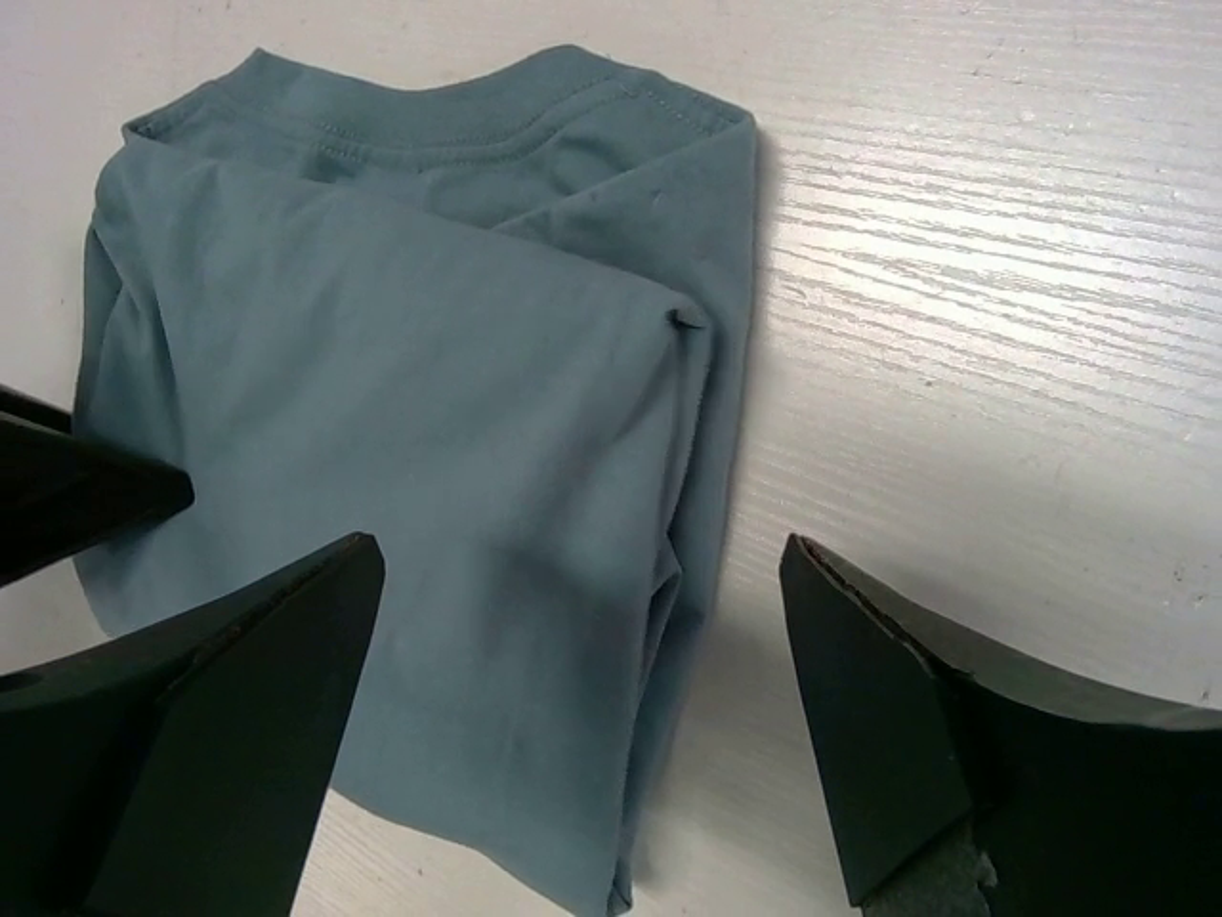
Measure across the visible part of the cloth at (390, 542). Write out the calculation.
True size ≈ 24.7 cm
Edge pixels: (364, 805), (437, 89)
Size in pixels = √((437 − 364)² + (805 − 89)²) = 720 px
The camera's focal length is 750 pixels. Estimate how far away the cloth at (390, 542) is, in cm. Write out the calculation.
Distance = focal length × true size / size in pixels = 750 × 24.7 / 720 = 25.7 cm
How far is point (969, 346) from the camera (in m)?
0.19
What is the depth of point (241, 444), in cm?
28.6
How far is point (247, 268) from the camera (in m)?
0.28
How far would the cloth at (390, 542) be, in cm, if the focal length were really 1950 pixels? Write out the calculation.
Distance = focal length × true size / size in pixels = 1950 × 24.7 / 720 = 66.9 cm
